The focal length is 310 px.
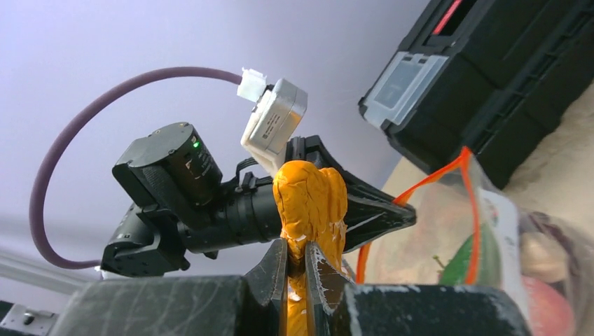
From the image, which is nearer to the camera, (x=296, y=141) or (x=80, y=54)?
(x=296, y=141)

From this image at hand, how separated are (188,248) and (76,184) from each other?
0.546 meters

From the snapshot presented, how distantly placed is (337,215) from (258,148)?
0.086 m

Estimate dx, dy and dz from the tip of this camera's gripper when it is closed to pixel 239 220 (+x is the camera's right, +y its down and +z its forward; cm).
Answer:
(-5.1, 0.5, 11.1)

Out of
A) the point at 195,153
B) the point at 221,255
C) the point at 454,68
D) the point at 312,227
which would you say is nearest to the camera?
the point at 312,227

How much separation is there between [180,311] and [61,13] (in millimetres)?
731

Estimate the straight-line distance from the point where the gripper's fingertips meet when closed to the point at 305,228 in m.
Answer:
0.013

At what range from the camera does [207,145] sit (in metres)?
0.657

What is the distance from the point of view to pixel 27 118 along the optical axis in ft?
1.945

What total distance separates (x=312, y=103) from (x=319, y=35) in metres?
0.140

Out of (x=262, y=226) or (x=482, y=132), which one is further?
(x=482, y=132)

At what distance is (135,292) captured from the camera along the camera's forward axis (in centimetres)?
3.3

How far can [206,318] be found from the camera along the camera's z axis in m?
0.032

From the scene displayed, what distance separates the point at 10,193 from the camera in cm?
62.9

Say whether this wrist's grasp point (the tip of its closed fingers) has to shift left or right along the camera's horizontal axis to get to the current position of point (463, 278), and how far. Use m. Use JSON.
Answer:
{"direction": "right", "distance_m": 0.161}

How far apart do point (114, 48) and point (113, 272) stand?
1.549 ft

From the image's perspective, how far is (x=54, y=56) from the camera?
56.4 centimetres

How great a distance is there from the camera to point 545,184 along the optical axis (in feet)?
1.355

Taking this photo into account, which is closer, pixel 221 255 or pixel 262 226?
pixel 262 226

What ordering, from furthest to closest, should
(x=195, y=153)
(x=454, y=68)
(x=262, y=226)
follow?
(x=454, y=68)
(x=262, y=226)
(x=195, y=153)

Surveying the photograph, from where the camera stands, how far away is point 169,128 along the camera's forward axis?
0.250 metres

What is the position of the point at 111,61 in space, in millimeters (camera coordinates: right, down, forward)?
(-368, -212, 581)

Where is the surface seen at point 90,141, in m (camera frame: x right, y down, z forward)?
(-0.440, -0.064, 0.626)

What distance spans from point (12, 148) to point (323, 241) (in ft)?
2.467

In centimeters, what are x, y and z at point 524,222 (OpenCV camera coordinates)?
(22.6, 5.1, 30.7)

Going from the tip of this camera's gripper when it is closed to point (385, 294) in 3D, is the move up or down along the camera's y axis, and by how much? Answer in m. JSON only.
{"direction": "up", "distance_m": 0.022}

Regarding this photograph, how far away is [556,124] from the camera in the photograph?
428mm
